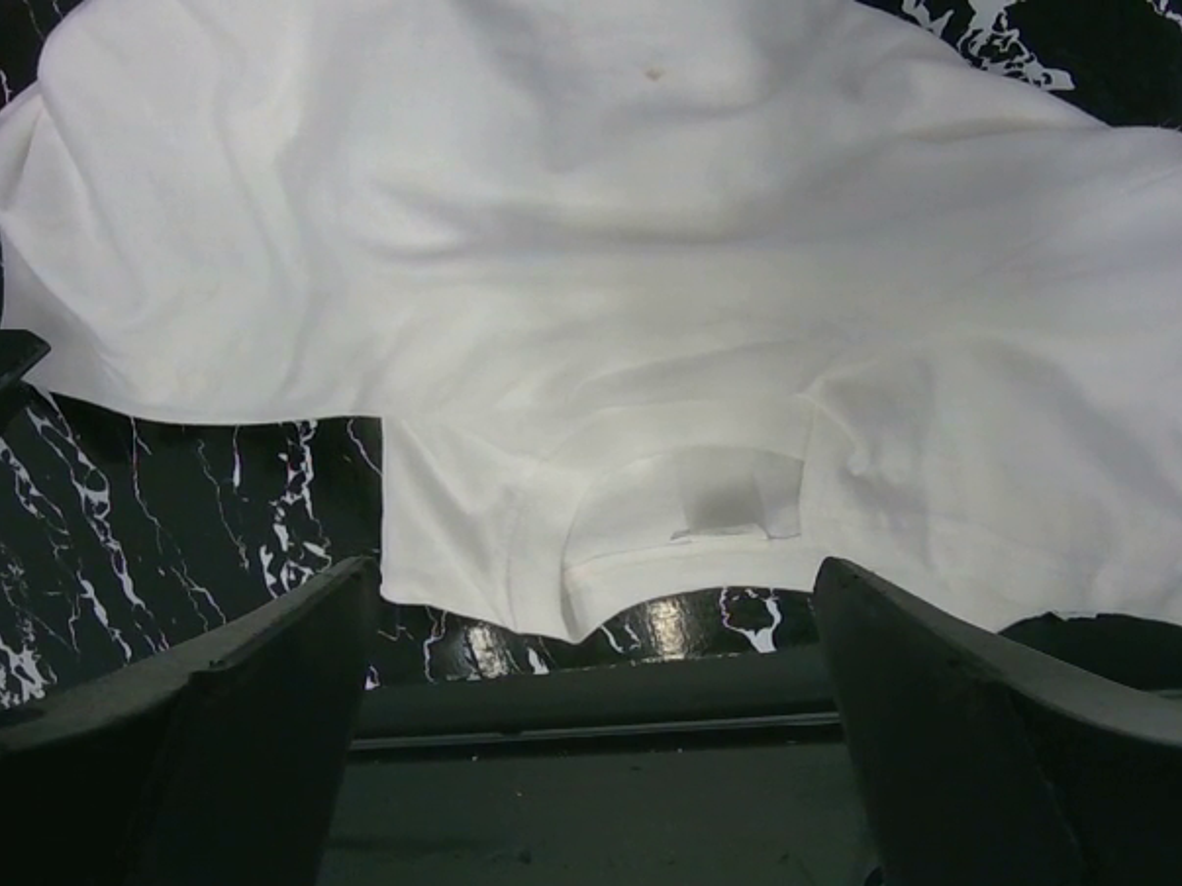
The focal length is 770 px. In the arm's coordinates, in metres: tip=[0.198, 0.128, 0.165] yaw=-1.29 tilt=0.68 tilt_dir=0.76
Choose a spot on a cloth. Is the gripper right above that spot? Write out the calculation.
Cloth: at (655, 255)
Spot straight below the gripper: (739, 426)
Offset right in the picture ~ -0.028 m
Offset up in the picture ~ 0.060 m
Picture right, in the arm's axes = (cos(yaw), sin(yaw)) = (cos(-1.29), sin(-1.29)) = (0.277, -0.961)
Picture up, in the arm's axes = (-sin(yaw), cos(yaw)) = (0.961, 0.277)
Move = offset right * picture right + offset up * picture up = -0.028 * (0.277, -0.961) + 0.060 * (0.961, 0.277) = (0.050, 0.044) m
Target = tip + move = (0.198, 0.128) + (0.050, 0.044) = (0.248, 0.172) m
Length of the move = sqrt(0.050**2 + 0.044**2) = 0.067 m
Lined up (within 0.02 m)? 0.067 >= 0.02, so no
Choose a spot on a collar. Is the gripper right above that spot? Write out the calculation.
Collar: at (675, 508)
Spot straight below the gripper: (739, 426)
Offset right in the picture ~ -0.022 m
Offset up in the picture ~ -0.034 m
Picture right, in the arm's axes = (cos(yaw), sin(yaw)) = (cos(-1.29), sin(-1.29)) = (0.277, -0.961)
Picture up, in the arm's axes = (-sin(yaw), cos(yaw)) = (0.961, 0.277)
Move = offset right * picture right + offset up * picture up = -0.022 * (0.277, -0.961) + (-0.034) * (0.961, 0.277) = (-0.039, 0.012) m
Target = tip + move = (0.198, 0.128) + (-0.039, 0.012) = (0.159, 0.140) m
Length of the move = sqrt((-0.039)**2 + 0.012**2) = 0.041 m
Lined up (within 0.02 m)? 0.041 >= 0.02, so no
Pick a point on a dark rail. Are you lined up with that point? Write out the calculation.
Dark rail: at (596, 696)
Spot straight below the gripper: (739, 426)
Offset right in the picture ~ -0.061 m
Offset up in the picture ~ -0.132 m
Picture right, in the arm's axes = (cos(yaw), sin(yaw)) = (cos(-1.29), sin(-1.29)) = (0.277, -0.961)
Picture up, in the arm's axes = (-sin(yaw), cos(yaw)) = (0.961, 0.277)
Move = offset right * picture right + offset up * picture up = -0.061 * (0.277, -0.961) + (-0.132) * (0.961, 0.277) = (-0.144, 0.022) m
Target = tip + move = (0.198, 0.128) + (-0.144, 0.022) = (0.054, 0.150) m
Length of the move = sqrt((-0.144)**2 + 0.022**2) = 0.146 m
Lined up (within 0.02 m)? 0.146 >= 0.02, so no
